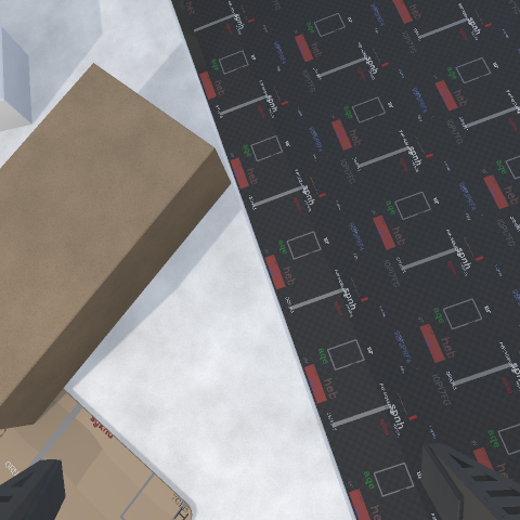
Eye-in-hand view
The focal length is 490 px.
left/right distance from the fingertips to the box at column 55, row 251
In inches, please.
left by 5.0

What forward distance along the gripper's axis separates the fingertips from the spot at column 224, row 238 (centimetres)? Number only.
28.3

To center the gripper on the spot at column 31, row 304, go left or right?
left

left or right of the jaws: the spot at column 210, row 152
left

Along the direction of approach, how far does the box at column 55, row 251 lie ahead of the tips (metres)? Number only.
0.229

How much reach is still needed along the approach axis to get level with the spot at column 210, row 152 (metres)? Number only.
0.241

